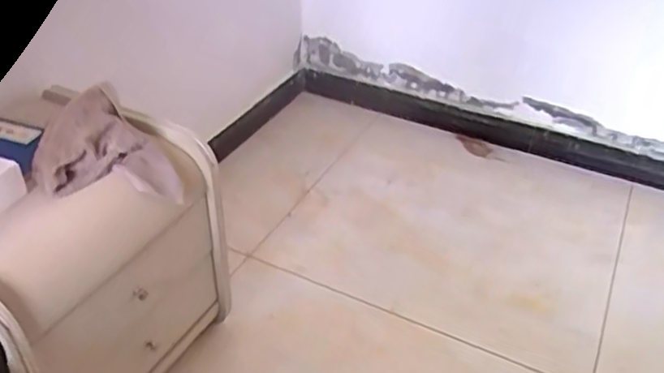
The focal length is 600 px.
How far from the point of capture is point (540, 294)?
129.2cm

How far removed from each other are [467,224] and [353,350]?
22.54 inches

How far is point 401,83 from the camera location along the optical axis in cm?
200.1

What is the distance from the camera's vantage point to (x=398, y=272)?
1.421 m

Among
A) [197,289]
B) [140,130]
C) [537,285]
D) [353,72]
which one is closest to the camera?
[140,130]

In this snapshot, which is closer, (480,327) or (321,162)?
(480,327)

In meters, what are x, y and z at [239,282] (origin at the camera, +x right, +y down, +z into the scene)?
(-0.209, 0.218, 1.370)

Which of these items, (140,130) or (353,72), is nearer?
(140,130)

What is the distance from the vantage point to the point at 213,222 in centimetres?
109.8

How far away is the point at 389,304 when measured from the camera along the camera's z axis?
1.369m

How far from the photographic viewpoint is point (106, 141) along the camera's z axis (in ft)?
3.075

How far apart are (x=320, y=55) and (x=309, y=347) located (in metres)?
1.208

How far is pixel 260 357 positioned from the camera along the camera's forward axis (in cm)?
120.7

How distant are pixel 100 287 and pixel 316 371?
0.470 metres

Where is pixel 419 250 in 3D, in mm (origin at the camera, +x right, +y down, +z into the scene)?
(210, 153, 1455)

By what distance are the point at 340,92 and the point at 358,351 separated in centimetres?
123.3

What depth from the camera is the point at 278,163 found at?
1.730 metres

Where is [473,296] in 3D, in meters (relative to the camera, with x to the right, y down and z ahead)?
(0.317, 0.246, 1.353)

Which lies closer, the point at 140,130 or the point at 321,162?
the point at 140,130

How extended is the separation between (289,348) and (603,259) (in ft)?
2.520

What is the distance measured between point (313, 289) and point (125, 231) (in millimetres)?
558

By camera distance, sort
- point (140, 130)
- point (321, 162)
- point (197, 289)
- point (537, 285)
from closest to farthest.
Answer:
point (140, 130) → point (197, 289) → point (537, 285) → point (321, 162)

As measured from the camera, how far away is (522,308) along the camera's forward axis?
4.266ft
